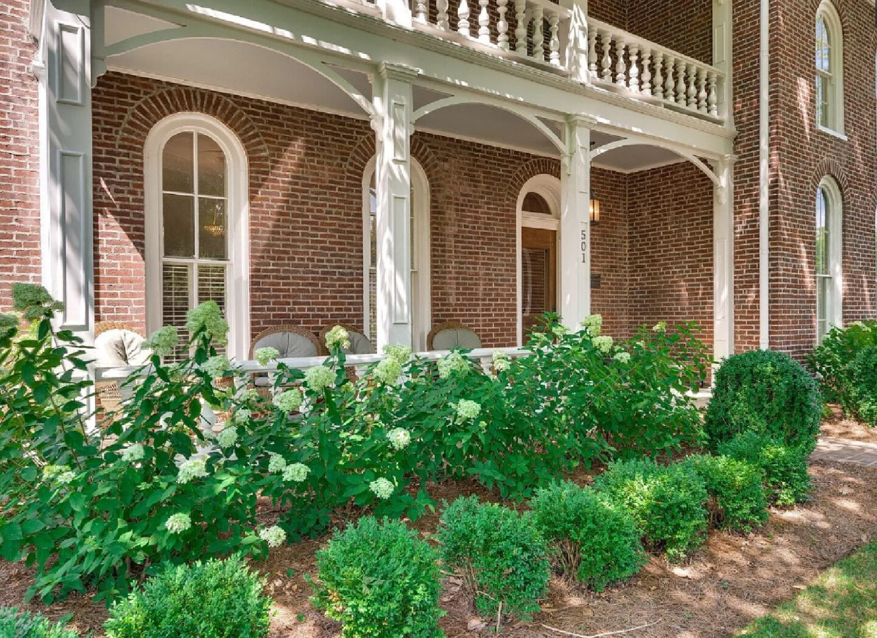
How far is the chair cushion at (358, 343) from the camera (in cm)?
734.0
